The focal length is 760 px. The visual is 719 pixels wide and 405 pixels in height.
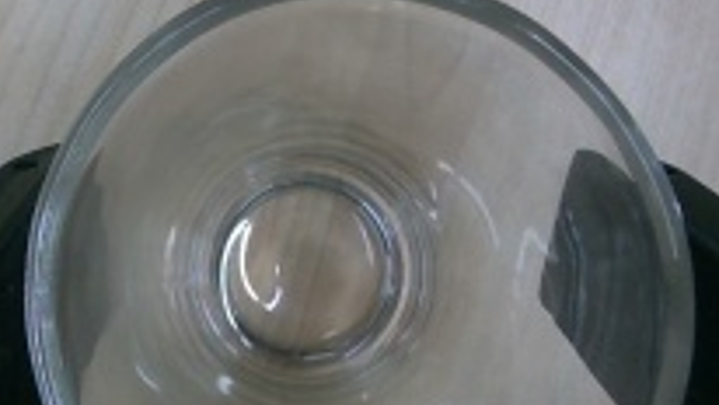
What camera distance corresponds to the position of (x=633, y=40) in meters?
0.198

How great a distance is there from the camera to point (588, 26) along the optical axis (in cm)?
19.7

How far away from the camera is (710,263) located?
0.260 feet

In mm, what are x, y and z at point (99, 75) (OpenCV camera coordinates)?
(-65, -32, 181)

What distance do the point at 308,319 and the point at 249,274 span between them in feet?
0.057

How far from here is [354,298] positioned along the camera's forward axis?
0.176 meters

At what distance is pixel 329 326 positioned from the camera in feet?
0.579

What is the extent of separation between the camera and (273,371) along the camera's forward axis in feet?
0.564

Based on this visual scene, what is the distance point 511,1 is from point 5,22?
12.8 centimetres

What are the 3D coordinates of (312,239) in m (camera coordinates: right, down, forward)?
(-0.011, 0.008, 0.176)

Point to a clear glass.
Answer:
(357, 277)

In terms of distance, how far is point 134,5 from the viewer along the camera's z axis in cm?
18.3

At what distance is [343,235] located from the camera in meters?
0.176

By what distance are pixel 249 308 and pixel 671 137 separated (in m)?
0.112
